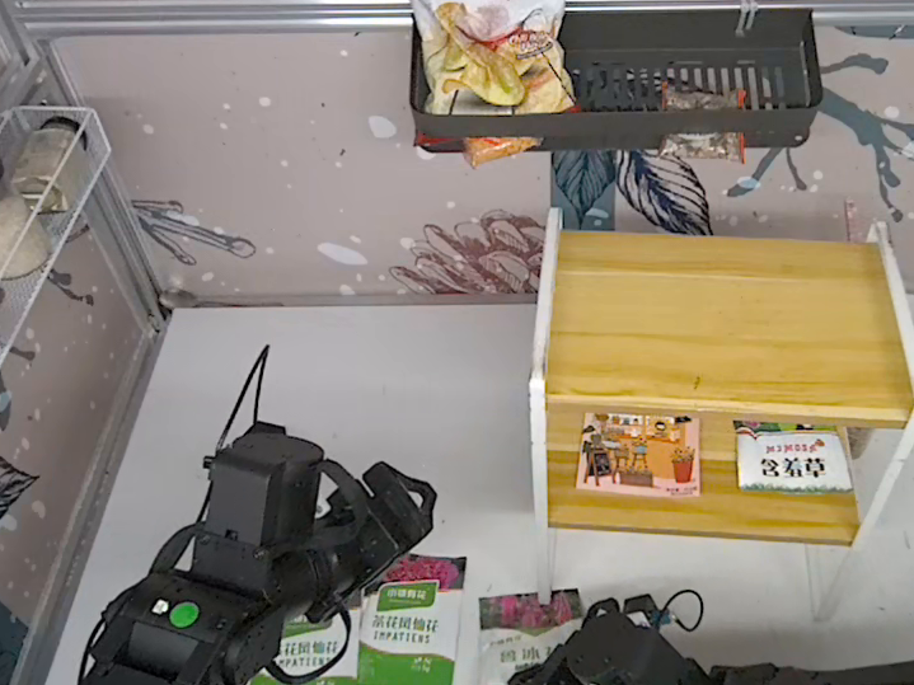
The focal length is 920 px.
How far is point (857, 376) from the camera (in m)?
0.721
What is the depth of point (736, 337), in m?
0.749
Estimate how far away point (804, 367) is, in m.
0.725
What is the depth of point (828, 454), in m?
0.874
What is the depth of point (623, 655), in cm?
65.2
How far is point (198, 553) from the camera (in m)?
0.564
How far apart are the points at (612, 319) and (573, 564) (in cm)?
33.9
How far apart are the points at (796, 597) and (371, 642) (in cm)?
43.6
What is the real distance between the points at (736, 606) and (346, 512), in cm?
39.1
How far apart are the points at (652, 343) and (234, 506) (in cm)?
34.2
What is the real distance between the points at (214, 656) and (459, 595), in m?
0.473
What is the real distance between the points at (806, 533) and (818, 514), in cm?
3.2
